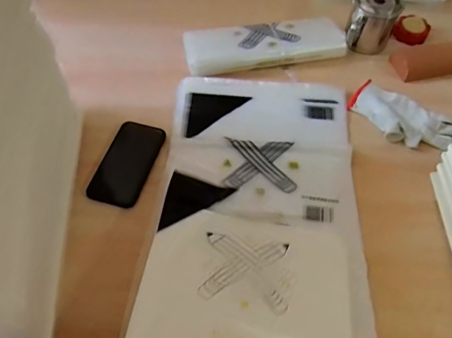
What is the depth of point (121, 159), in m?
0.658
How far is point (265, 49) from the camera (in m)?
0.776
